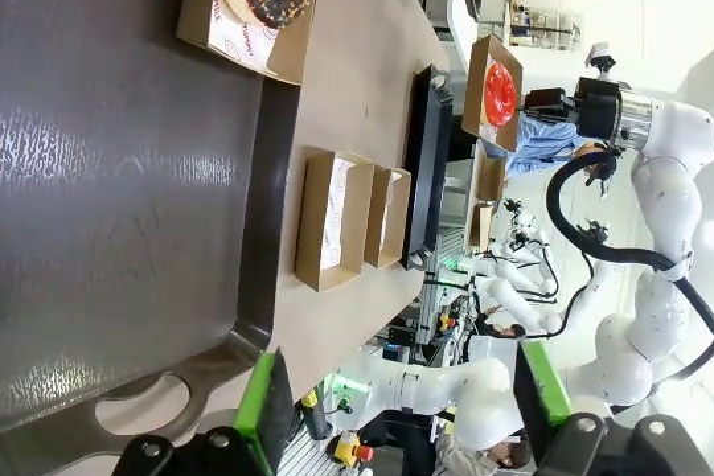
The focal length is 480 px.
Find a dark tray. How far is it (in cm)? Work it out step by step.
Pixel: (427, 144)
Edges: (414, 267), (435, 68)
Apparent size = √((435 − 414)² + (267 − 68)²) = 200 px
Physical size ≈ 40.6 cm
Depth = focal length × physical size ÷ apparent size = 480 × 40.6 ÷ 200 = 97.4 cm
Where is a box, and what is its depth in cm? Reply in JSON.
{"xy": [209, 25], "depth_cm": 23.9}
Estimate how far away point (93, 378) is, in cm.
22.3
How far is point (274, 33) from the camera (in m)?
0.355
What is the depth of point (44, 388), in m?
0.186
